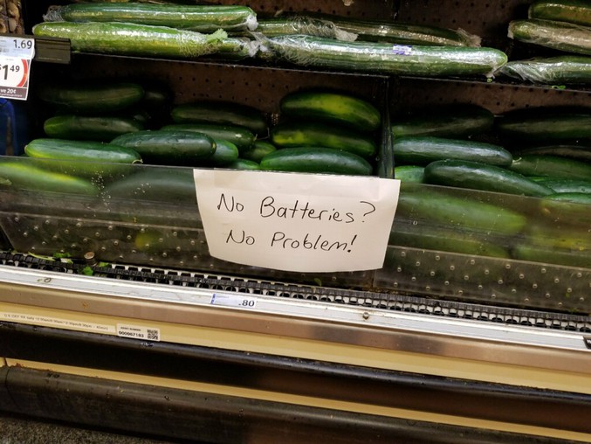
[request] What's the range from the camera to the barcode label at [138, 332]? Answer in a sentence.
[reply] The barcode label at [138, 332] sits about 96.7 cm away.
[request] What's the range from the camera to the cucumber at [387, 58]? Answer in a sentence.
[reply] The cucumber at [387, 58] sits about 102.9 cm away.
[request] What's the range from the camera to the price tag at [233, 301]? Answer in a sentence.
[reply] The price tag at [233, 301] sits about 93.8 cm away.
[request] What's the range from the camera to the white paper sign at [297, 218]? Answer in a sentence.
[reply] The white paper sign at [297, 218] sits about 90.7 cm away.
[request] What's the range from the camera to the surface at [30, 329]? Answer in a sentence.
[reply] The surface at [30, 329] sits about 99.5 cm away.
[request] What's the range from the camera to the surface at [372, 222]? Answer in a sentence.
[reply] The surface at [372, 222] sits about 89.9 cm away.
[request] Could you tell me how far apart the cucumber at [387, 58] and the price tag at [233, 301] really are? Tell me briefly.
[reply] 43.0 cm
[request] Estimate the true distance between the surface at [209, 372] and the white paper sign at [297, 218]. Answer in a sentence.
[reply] It's about 27.2 cm.
